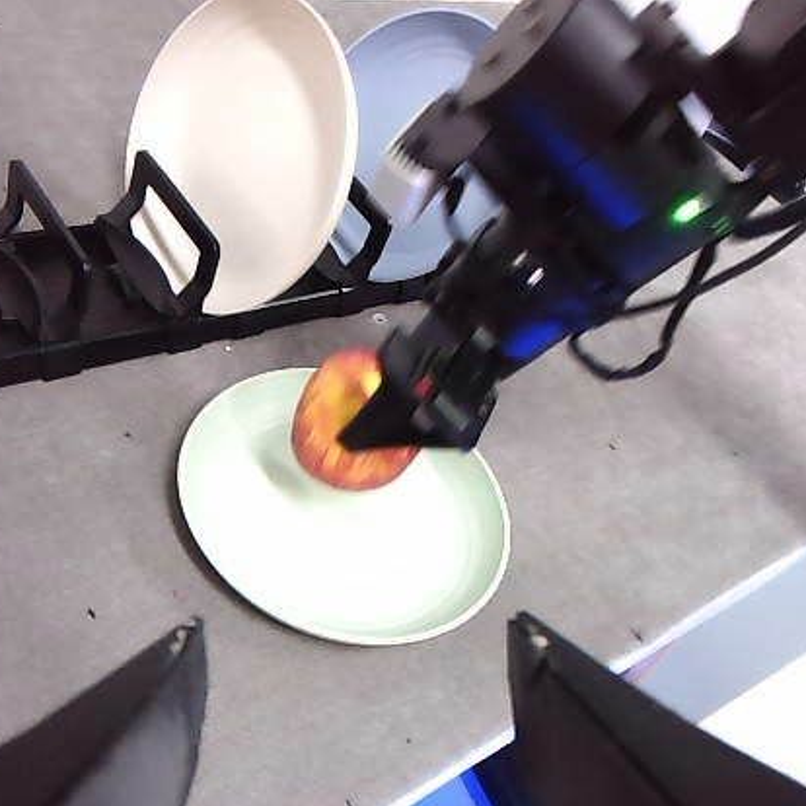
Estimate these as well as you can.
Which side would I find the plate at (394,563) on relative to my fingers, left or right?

right

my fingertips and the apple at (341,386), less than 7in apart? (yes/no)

No

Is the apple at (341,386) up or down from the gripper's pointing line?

down

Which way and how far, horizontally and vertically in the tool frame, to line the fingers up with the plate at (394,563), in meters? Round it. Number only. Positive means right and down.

(0.02, 0.16)

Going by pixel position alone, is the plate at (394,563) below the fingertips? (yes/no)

No

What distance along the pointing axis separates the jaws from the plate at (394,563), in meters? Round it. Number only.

0.36

